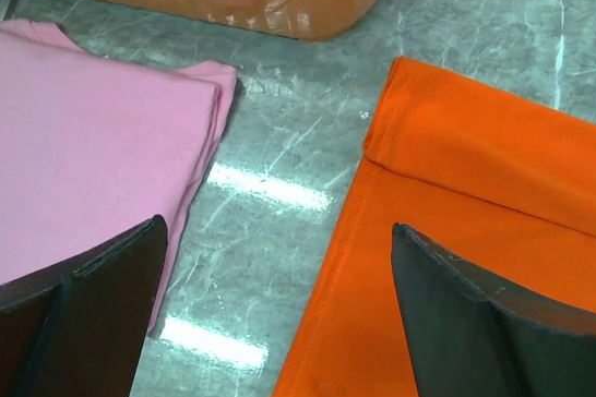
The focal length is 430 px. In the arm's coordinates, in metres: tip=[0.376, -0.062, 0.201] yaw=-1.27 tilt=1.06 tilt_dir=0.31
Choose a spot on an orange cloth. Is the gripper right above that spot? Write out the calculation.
Orange cloth: pixel (532, 191)
Where the gripper would land: (295, 244)
Error right in the picture ≈ 0.179 m
Error up in the picture ≈ 0.040 m
Picture right, in the arm's axes = (cos(yaw), sin(yaw)) = (cos(-1.27), sin(-1.27)) = (0.296, -0.955)
Picture up, in the arm's axes = (-sin(yaw), cos(yaw)) = (0.955, 0.296)
Move = error right * picture right + error up * picture up = 0.179 * (0.296, -0.955) + 0.040 * (0.955, 0.296) = (0.091, -0.159) m
New position = tip + move = (0.376, -0.062) + (0.091, -0.159) = (0.467, -0.221) m
Distance to move = sqrt(0.091^2 + (-0.159)^2) = 0.183 m
Lined up (within 0.02 m)? 0.183 >= 0.02, so no
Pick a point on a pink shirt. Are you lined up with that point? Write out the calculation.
Pink shirt: pixel (73, 145)
Where the gripper would land: (295, 244)
Error right in the picture ≈ -0.174 m
Error up in the picture ≈ 0.075 m
Picture right, in the arm's axes = (cos(yaw), sin(yaw)) = (cos(-1.27), sin(-1.27)) = (0.296, -0.955)
Picture up, in the arm's axes = (-sin(yaw), cos(yaw)) = (0.955, 0.296)
Move = error right * picture right + error up * picture up = -0.174 * (0.296, -0.955) + 0.075 * (0.955, 0.296) = (0.020, 0.188) m
New position = tip + move = (0.376, -0.062) + (0.020, 0.188) = (0.396, 0.126) m
Distance to move = sqrt(0.020^2 + 0.188^2) = 0.189 m
Lined up (within 0.02 m)? 0.189 >= 0.02, so no
